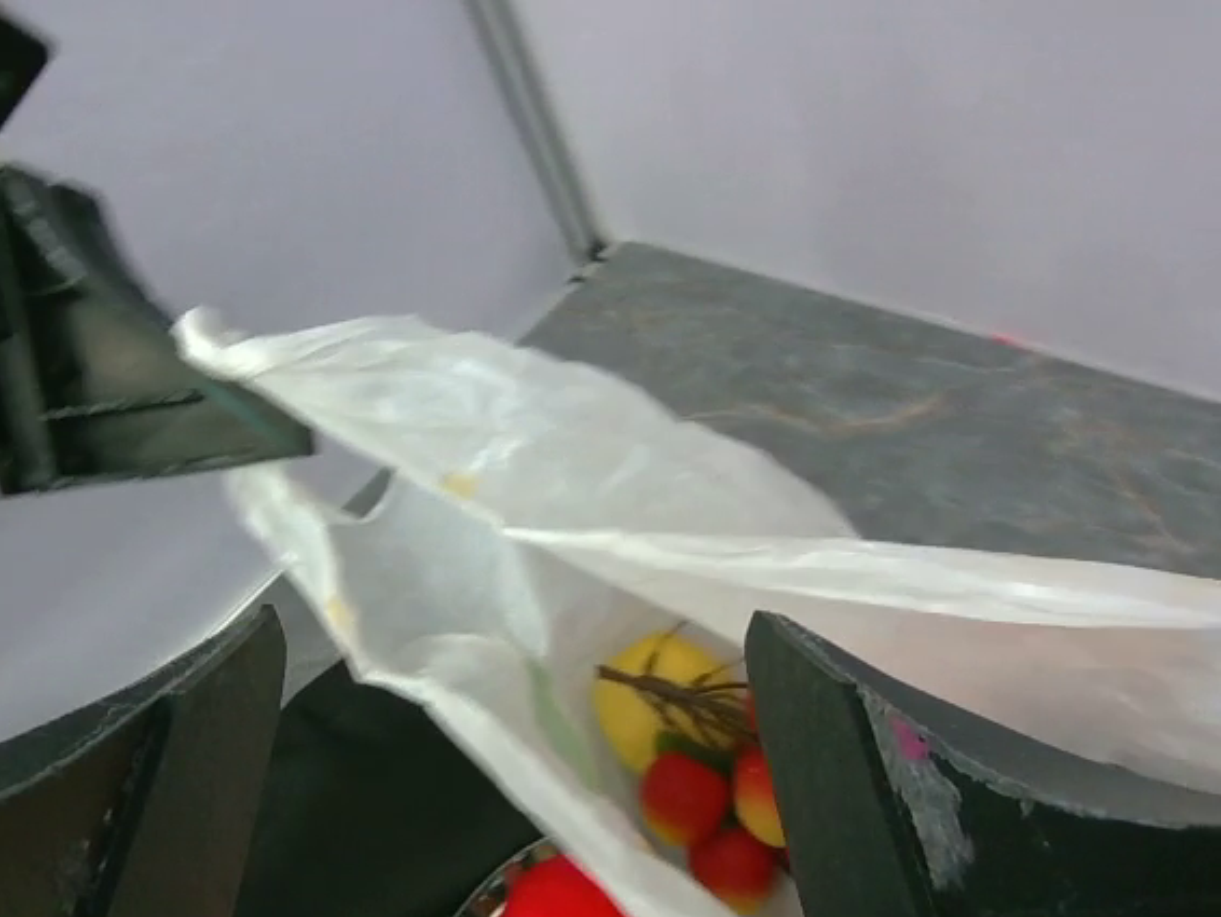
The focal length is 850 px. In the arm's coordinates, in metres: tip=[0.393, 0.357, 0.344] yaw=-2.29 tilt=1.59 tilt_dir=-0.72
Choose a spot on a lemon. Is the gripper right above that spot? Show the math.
Lemon: at (630, 721)
Going straight down, the gripper lands at: (669, 854)
Offset right in the picture ≈ -0.036 m
Offset up in the picture ≈ 0.107 m
Picture right, in the arm's axes = (cos(yaw), sin(yaw)) = (cos(-2.29), sin(-2.29)) = (-0.659, -0.752)
Picture up, in the arm's axes = (-sin(yaw), cos(yaw)) = (0.752, -0.659)
Move = offset right * picture right + offset up * picture up = -0.036 * (-0.659, -0.752) + 0.107 * (0.752, -0.659) = (0.104, -0.043) m
Goal = tip + move = (0.393, 0.357) + (0.104, -0.043) = (0.497, 0.314) m
Length of the move = sqrt(0.104^2 + (-0.043)^2) = 0.113 m
Lined up (within 0.02 m)? 0.113 >= 0.02, so no
